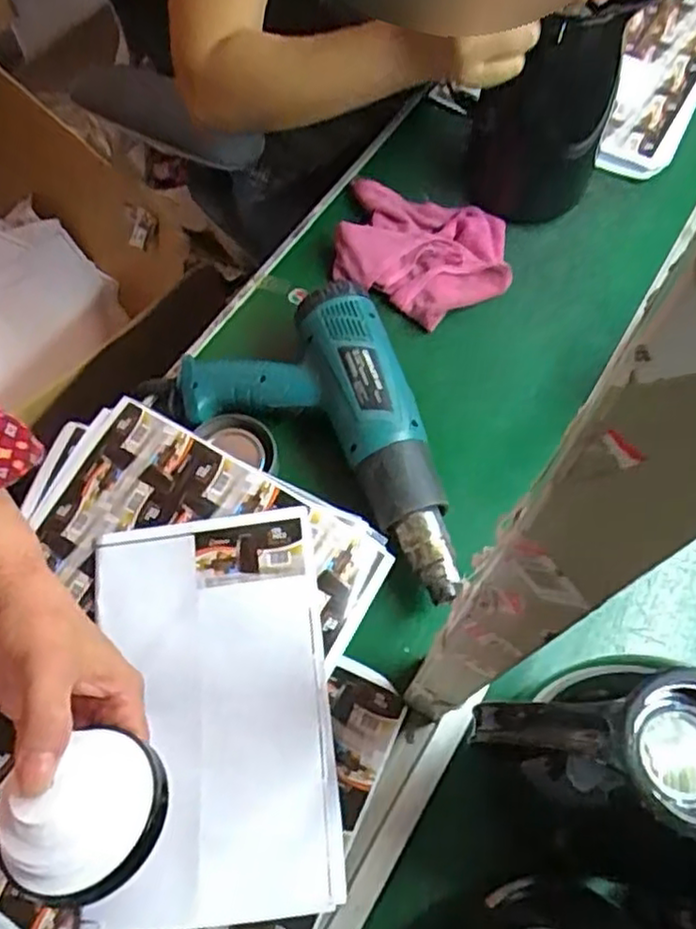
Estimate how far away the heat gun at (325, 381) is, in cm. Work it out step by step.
Endpoints: (298, 305), (453, 600)
Physical span ~ 26.7 cm
Apparent span = sqrt((453 - 298)**2 + (600 - 305)**2) = 333 px
Focal length ~ 700 px
Distance = focal length * physical span / apparent span = 700 * 26.7 / 333 = 56.1 cm
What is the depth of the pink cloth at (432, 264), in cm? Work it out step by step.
Endpoints: (334, 238), (510, 285)
Physical span ~ 17.6 cm
Apparent span = sqrt((510 - 334)**2 + (285 - 238)**2) = 182 px
Distance = focal length * physical span / apparent span = 700 * 17.6 / 182 = 67.7 cm
